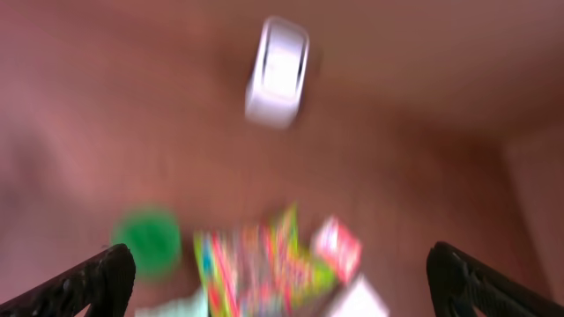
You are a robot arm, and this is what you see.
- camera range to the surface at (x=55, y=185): 35.1 cm
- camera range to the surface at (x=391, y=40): 57.1 cm
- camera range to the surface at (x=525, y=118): 75.2 cm
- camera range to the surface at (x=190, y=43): 53.3 cm
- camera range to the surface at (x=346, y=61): 62.4 cm
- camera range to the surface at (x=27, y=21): 42.2 cm
